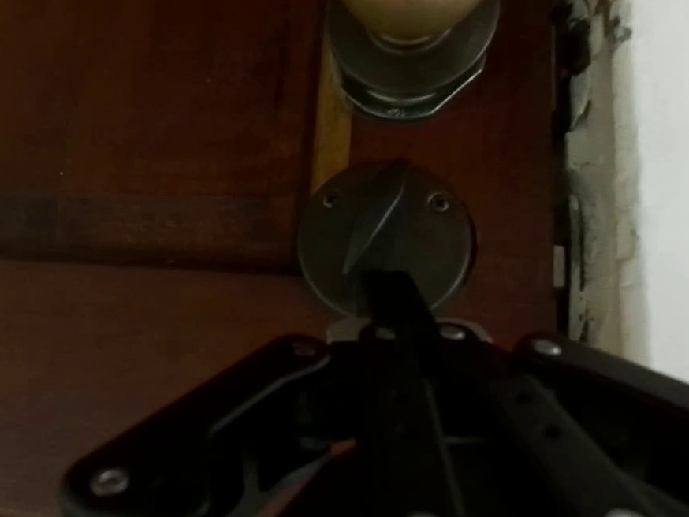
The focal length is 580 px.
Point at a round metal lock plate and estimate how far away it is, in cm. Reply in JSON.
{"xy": [387, 222], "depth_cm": 20.5}
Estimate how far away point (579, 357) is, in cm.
11.7
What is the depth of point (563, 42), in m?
0.226
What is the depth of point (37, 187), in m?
0.274
